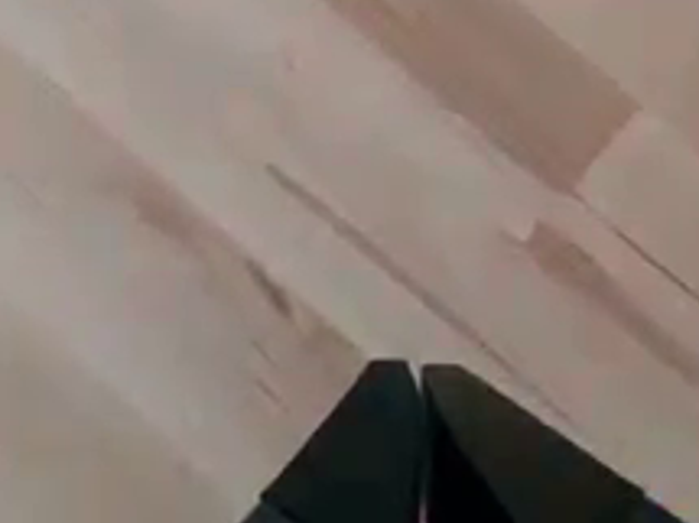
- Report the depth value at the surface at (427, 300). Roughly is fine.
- 24 centimeters
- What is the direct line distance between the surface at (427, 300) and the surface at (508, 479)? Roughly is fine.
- 17 centimeters
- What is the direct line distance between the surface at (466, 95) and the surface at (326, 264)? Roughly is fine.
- 5 centimeters
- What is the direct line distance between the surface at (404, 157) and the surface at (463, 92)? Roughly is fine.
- 2 centimeters
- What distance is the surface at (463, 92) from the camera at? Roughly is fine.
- 25 centimeters
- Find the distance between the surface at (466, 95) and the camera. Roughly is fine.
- 25 centimeters
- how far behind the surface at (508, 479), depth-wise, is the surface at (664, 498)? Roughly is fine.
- 16 centimeters
